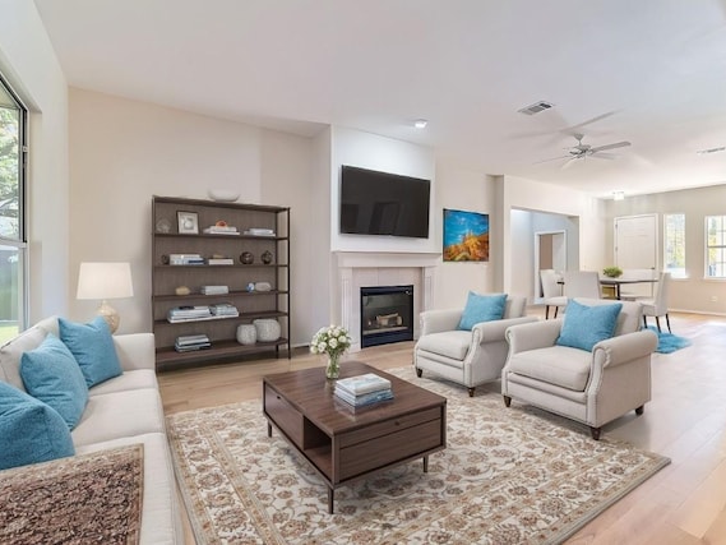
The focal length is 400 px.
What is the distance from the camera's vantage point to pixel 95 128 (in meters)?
4.01

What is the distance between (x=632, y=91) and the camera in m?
3.67

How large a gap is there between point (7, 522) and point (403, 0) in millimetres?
2949

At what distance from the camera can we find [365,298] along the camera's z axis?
5.32 m

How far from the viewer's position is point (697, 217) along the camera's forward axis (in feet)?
25.9

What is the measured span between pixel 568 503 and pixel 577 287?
15.9 ft

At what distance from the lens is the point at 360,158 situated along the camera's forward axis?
505cm

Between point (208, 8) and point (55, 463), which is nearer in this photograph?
point (55, 463)

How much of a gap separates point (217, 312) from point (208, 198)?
4.23 ft

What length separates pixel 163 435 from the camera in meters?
1.80

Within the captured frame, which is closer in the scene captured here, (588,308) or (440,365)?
(588,308)

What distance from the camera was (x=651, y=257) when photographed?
8.51 m

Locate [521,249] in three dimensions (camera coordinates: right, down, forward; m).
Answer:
(3.84, -0.56, 9.40)

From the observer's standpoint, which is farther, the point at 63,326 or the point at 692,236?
the point at 692,236

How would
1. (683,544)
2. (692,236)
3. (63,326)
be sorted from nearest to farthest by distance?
1. (683,544)
2. (63,326)
3. (692,236)

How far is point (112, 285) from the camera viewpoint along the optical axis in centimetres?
329

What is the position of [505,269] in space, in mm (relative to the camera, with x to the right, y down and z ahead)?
(2596, -47, 7054)

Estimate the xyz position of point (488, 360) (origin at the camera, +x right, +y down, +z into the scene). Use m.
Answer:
(1.07, 0.75, 3.33)

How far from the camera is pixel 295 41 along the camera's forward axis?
2.98 m

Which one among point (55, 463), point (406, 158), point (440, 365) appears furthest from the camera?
point (406, 158)

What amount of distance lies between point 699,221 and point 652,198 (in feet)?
3.49

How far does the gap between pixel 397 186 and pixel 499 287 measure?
9.83 ft

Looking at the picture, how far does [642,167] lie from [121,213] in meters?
7.63
